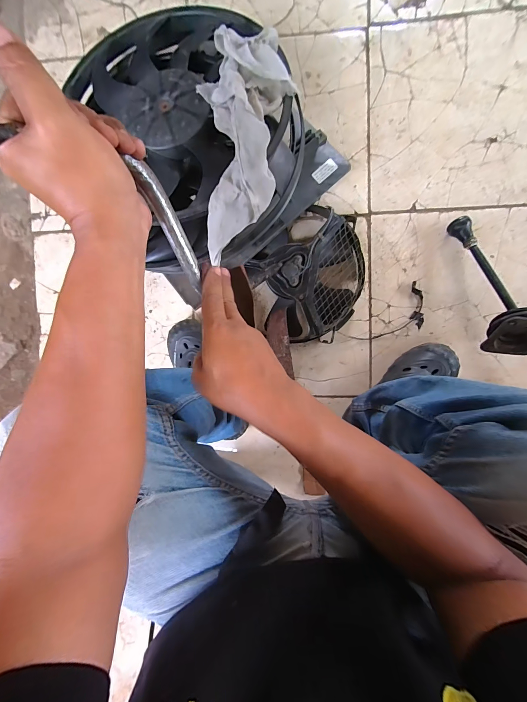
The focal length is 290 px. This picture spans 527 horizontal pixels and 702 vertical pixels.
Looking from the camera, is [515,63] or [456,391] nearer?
[456,391]

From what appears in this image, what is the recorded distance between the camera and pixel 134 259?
215 mm

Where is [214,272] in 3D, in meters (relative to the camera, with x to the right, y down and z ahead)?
(-0.050, -0.082, 0.303)

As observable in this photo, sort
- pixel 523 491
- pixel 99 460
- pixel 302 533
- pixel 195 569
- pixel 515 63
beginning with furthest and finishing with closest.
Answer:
pixel 515 63, pixel 302 533, pixel 195 569, pixel 523 491, pixel 99 460

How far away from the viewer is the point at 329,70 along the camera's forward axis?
61.4 centimetres

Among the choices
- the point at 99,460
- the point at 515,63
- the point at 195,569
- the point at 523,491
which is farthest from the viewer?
the point at 515,63

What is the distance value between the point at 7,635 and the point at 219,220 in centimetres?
44.6

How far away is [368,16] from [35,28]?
0.720 m

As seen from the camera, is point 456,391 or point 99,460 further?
point 456,391

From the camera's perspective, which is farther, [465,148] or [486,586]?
[465,148]

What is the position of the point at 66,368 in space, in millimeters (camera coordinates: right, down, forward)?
(-127, 11, 188)

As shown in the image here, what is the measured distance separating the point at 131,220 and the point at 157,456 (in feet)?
0.683

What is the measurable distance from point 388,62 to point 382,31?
0.197ft

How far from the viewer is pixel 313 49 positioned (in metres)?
0.615

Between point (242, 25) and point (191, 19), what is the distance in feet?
0.300

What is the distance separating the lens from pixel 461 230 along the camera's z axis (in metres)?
0.579

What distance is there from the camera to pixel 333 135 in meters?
0.624

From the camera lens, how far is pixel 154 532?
270 millimetres

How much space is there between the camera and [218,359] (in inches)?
10.02

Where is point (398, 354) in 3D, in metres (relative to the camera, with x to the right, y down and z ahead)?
(0.295, 0.007, 0.640)

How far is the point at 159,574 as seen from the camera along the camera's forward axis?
11.06 inches

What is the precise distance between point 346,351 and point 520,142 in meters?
0.537

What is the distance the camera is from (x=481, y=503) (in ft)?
0.871
